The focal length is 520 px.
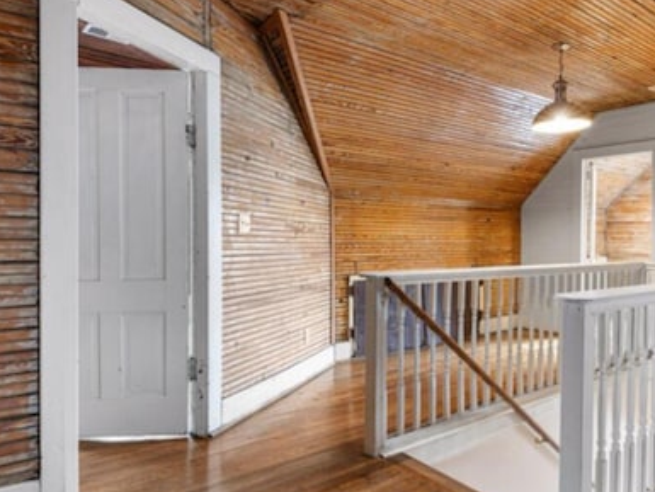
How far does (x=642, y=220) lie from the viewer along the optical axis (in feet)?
22.0

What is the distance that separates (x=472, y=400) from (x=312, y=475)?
123 centimetres

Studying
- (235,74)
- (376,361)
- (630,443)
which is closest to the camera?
(630,443)

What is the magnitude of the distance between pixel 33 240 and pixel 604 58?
3.97 metres

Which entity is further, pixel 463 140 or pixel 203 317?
pixel 463 140

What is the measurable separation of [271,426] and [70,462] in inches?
48.0

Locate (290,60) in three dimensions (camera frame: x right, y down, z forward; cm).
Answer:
(-24, -126, 356)

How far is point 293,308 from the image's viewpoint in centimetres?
412

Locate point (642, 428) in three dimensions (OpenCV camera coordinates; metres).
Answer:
(1.29, 0.74, 2.02)

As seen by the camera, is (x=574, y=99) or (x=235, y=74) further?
(x=574, y=99)

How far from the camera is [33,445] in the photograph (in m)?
2.19

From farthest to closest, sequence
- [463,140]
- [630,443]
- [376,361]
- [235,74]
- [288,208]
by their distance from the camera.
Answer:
[463,140] > [288,208] > [235,74] > [376,361] > [630,443]

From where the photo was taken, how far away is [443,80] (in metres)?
4.10

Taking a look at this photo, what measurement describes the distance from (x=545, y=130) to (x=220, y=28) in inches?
89.2

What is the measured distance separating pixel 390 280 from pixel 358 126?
1.90 meters

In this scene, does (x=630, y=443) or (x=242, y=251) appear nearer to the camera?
(x=630, y=443)

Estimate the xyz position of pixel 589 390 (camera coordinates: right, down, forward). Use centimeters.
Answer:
(92, 50, 175)

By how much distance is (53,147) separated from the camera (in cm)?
218

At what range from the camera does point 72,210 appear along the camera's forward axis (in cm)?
223

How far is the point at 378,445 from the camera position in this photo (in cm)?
273

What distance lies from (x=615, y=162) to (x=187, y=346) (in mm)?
5591

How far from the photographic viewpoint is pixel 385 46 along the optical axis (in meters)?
3.60

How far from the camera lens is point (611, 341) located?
1867mm
